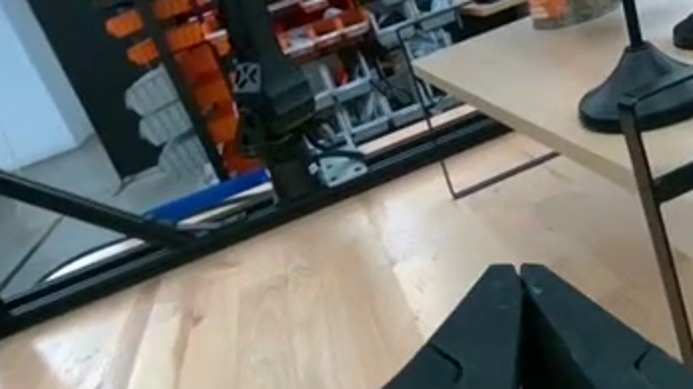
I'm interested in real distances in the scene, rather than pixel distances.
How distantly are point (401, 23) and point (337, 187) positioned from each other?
1681 mm

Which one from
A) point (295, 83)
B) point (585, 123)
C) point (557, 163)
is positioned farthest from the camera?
point (295, 83)

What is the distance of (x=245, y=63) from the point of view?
706 mm

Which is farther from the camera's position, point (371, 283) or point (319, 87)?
point (319, 87)

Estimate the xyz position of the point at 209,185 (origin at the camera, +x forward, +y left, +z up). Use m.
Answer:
(3.047, 0.601, 0.043)

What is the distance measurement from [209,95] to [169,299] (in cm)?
219.6

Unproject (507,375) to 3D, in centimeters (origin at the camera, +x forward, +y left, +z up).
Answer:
(6.5, -1.7, -1.9)

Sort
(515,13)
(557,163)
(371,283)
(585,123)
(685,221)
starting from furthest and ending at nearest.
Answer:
1. (515,13)
2. (557,163)
3. (371,283)
4. (685,221)
5. (585,123)

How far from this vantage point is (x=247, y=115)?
726mm

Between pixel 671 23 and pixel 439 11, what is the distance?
1.966m

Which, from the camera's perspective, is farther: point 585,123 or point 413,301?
point 413,301

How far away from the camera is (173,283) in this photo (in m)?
0.739

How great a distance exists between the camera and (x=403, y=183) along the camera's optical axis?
0.755 meters

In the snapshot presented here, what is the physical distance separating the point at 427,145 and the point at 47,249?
3.250 metres

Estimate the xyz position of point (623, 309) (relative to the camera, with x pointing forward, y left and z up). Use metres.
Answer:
(0.399, -0.180, -0.075)

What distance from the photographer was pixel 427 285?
52.2 cm

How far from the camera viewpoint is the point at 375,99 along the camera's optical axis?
2412 millimetres

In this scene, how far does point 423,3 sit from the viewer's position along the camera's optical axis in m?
2.304

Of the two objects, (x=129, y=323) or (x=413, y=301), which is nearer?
(x=413, y=301)

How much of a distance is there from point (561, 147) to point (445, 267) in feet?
0.808

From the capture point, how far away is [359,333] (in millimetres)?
499

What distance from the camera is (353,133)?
2.398m

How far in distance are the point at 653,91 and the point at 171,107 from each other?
2.792 m
